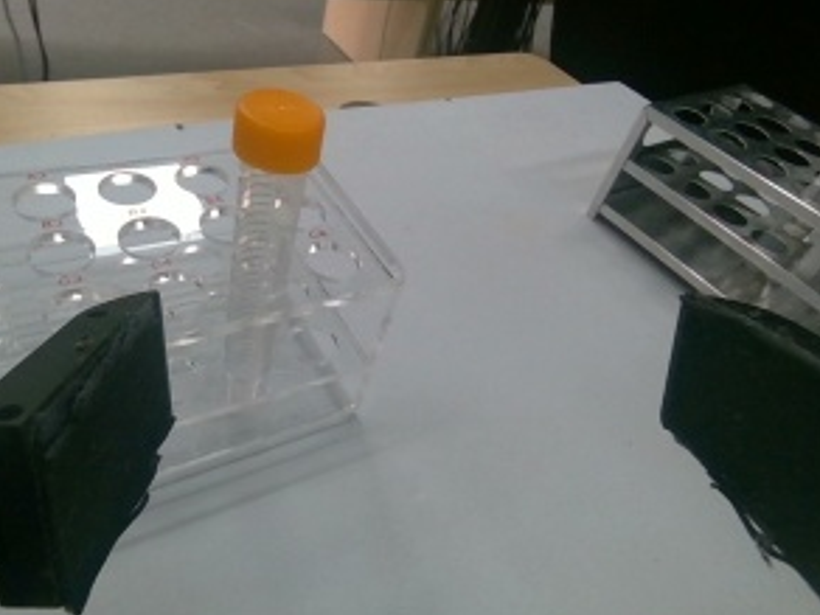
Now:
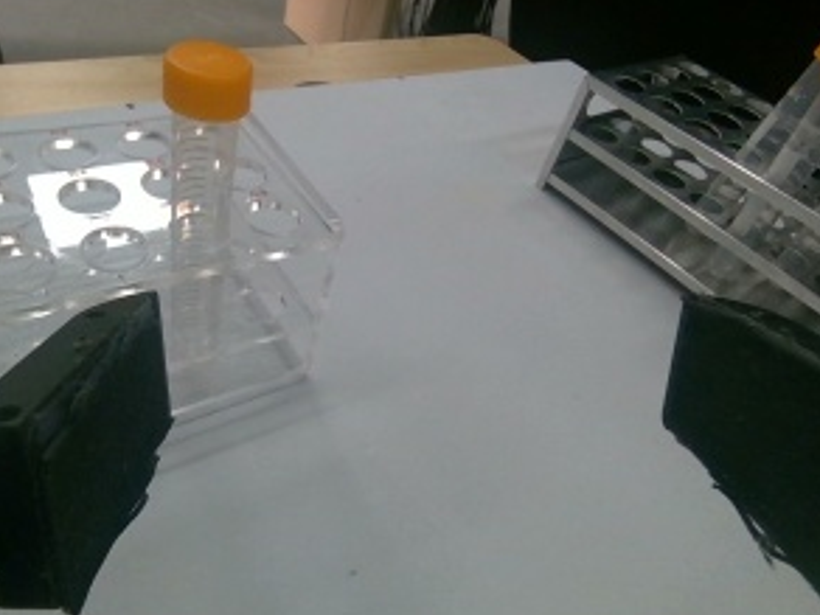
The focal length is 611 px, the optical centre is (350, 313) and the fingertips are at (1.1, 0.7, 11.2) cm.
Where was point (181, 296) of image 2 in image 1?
[237, 341]
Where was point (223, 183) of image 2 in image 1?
[286, 229]
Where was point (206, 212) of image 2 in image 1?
[267, 257]
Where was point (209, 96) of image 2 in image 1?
[280, 148]
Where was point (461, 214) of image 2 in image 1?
[511, 245]
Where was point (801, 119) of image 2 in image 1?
out of view
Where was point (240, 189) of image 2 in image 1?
[300, 231]
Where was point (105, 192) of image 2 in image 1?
[164, 232]
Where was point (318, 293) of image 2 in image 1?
[374, 337]
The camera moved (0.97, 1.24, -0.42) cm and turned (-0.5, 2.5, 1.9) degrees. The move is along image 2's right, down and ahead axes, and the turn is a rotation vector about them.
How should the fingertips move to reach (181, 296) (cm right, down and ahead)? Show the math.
Same point in image 1: (237, 341)
Lens distortion: small
With the camera's turn undone = (237, 341) rotated by (0.5, -2.5, -1.9) degrees = (210, 340)
Disparity in y = 340 - 296 = 44 px
Pixels from centre = 340 - 313 = 27 px
Depth = (focal length * move down - pixels from centre * move ahead) / disparity = (611 * 1.24 - 27 * (-0.42)) / 44 = (757.64 - (-11.34)) / 44 = 768.98 / 44 = 17.5 cm
Right of the camera = (x - centre x) * depth / focal length = (181 - 350) * 17.5 / 611 = -4.8 cm
Down from the camera = (y - centre y) * depth / focal length = (296 - 313) * 17.5 / 611 = -0.5 cm
From the fingertips = (right, down, depth) - fingertips = (-4.8, -0.5, 17.5) - (1.1, 0.7, 11.2) = (-5.9, -1.2, 6.3) cm
Is that point where the fingertips would close? no
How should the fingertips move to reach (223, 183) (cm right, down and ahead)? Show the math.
Same point in image 1: (286, 229)
Lens distortion: small
With the camera's turn undone = (286, 229) rotated by (0.5, -2.5, -1.9) degrees = (256, 226)
Disparity in y = 226 - 183 = 43 px
Pixels from centre = 226 - 313 = -87 px
Depth = (focal length * move down - pixels from centre * move ahead) / disparity = (611 * 1.24 - (-87) * (-0.42)) / 43 = (757.64 - 36.54) / 43 = 721.1 / 43 = 16.8 cm
Right of the camera = (x - centre x) * depth / focal length = (223 - 350) * 16.8 / 611 = -3.5 cm
Down from the camera = (y - centre y) * depth / focal length = (183 - 313) * 16.8 / 611 = -3.6 cm
From the fingertips = (right, down, depth) - fingertips = (-3.5, -3.6, 16.8) - (1.1, 0.7, 11.2) = (-4.6, -4.3, 5.6) cm
Is that point where the fingertips would close? no
